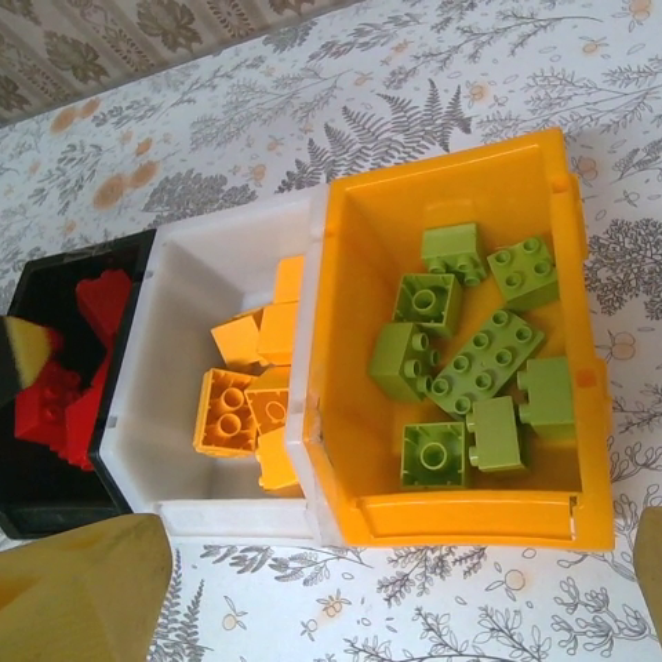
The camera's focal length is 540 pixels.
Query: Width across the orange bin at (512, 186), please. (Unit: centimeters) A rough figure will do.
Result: Around 12 centimeters across.
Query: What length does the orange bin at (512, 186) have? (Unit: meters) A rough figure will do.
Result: I'd put the orange bin at (512, 186) at 0.18 meters.
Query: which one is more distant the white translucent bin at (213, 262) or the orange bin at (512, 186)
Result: The white translucent bin lies farther out.
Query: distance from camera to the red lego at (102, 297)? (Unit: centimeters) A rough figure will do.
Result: 35 centimeters or so.
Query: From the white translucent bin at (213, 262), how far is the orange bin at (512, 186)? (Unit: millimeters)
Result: They're about 193 millimeters apart.
